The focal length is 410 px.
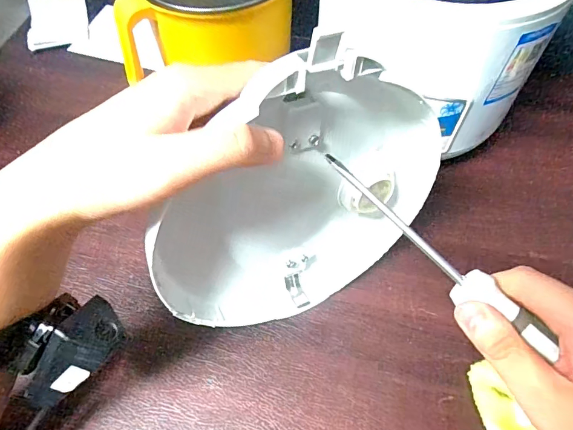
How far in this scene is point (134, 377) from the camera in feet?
1.08

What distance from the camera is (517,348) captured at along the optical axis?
0.608 feet

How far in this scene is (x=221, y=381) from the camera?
0.32 meters

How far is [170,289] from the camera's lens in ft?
0.85

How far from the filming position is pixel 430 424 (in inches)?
12.03

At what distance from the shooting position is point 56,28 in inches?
22.52

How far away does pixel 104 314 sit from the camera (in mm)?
223

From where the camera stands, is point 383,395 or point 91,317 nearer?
point 91,317

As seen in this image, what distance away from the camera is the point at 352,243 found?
35.6 centimetres

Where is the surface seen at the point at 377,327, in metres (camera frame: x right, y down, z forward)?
(0.078, 0.096, 0.349)

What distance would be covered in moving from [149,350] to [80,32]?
1.563 ft

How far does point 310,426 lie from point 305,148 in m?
0.21

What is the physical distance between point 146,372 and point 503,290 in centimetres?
27.1

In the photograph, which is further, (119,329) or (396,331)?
(396,331)

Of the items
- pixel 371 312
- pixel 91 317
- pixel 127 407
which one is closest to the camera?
pixel 91 317

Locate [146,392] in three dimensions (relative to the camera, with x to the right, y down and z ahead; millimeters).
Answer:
(-111, 140, 322)

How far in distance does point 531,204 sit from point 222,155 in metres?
0.38

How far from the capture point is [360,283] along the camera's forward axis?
1.210 ft

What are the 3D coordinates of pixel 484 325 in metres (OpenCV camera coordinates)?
(0.096, 0.053, 0.197)

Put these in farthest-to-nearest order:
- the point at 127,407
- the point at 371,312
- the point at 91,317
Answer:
the point at 371,312 > the point at 127,407 > the point at 91,317

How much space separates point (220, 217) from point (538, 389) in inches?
7.87

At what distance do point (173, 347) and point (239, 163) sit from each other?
0.743ft
